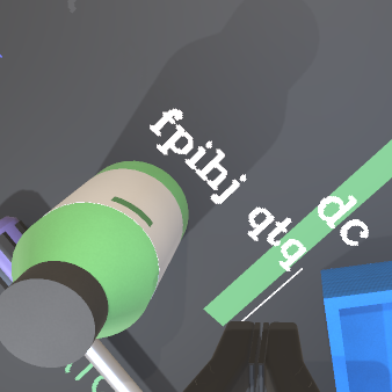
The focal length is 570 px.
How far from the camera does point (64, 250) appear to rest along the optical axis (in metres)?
0.19

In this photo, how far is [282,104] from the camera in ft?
0.84

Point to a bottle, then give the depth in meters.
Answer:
[91,263], 0.192 meters

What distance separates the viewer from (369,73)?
244mm

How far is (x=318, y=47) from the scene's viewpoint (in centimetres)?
24.5

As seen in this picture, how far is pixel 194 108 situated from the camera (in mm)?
262

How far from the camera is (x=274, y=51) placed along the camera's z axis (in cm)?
24.9

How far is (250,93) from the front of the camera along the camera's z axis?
25.6 centimetres
